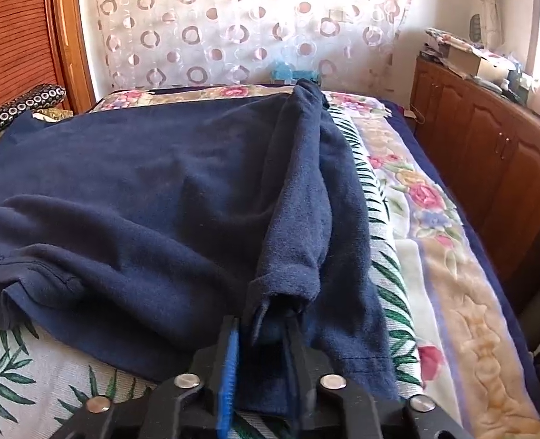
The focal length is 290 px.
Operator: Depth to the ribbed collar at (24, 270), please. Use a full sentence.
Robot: From the viewpoint of this photo, the ribbed collar at (24, 270) is 4.2 inches away.
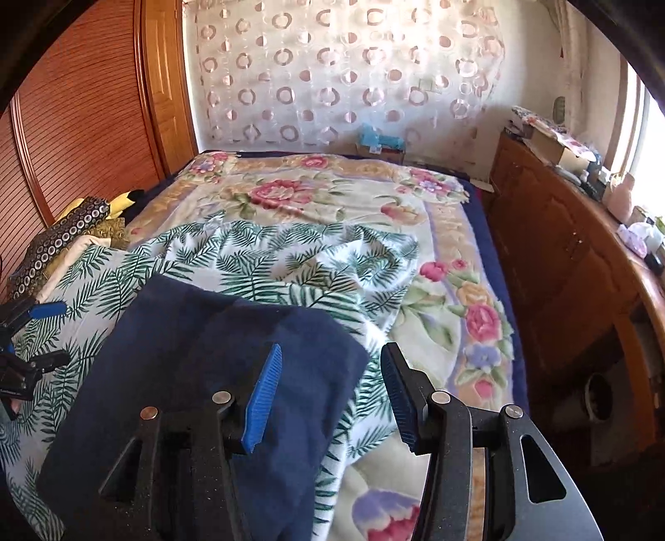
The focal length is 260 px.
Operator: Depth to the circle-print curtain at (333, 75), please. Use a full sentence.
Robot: From the viewpoint of this photo, the circle-print curtain at (333, 75) is 51.1 inches away.
